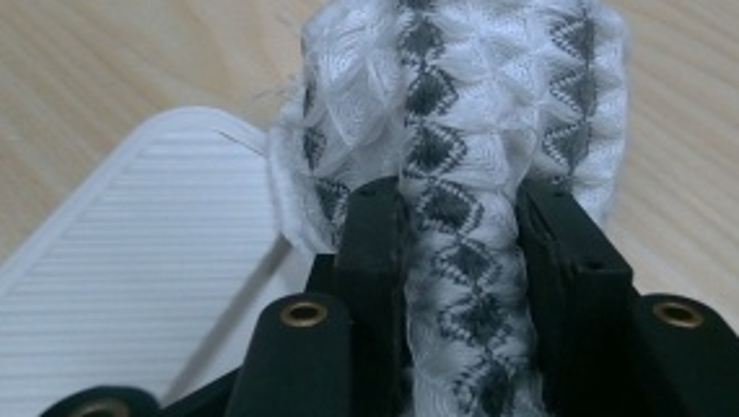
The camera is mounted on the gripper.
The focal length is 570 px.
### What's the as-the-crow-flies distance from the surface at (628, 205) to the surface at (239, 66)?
It's about 4.5 inches.

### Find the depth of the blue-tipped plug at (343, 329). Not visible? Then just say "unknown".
unknown

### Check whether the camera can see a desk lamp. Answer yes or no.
no

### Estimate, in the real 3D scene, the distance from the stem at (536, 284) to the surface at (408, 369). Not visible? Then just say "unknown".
unknown

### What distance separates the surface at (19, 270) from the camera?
Approximately 5.2 inches.

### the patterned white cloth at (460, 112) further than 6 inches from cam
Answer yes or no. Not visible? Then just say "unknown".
no

